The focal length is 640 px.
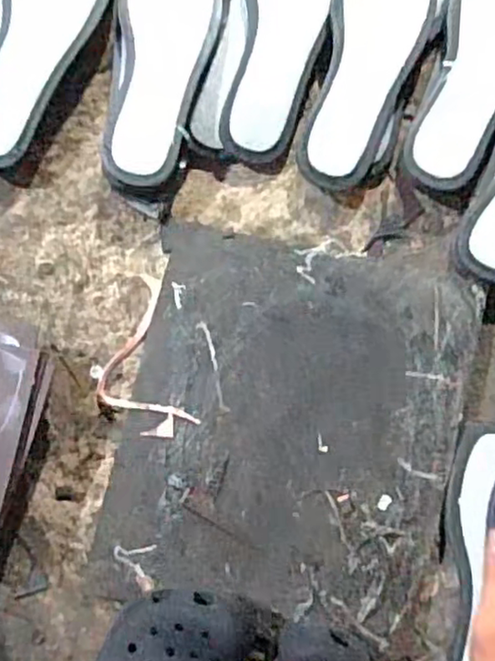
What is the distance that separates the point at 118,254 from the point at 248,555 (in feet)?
0.94

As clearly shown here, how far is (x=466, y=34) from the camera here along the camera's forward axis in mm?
592

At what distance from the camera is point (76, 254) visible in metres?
0.58

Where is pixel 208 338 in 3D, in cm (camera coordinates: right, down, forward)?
(-3.5, 0.8, 55.0)

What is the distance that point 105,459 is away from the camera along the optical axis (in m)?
0.55

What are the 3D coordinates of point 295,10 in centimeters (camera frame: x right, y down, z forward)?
(4.0, -27.9, 58.7)

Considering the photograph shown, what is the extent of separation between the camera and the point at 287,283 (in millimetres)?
564

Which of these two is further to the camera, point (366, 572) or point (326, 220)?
point (326, 220)

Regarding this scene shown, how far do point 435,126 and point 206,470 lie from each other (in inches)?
13.98

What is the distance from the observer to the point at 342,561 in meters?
0.52

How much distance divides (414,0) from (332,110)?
0.402ft

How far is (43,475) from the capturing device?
53.7cm

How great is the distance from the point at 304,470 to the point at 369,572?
3.83 inches

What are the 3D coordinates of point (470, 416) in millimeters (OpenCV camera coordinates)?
(188, 75, 556)

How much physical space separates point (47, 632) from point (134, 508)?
125mm

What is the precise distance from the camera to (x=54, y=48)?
568 mm

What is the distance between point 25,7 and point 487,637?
23.54 inches

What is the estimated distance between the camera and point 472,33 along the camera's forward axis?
59.2 centimetres

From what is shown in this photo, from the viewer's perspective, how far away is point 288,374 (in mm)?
549

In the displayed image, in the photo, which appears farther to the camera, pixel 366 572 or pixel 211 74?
pixel 211 74
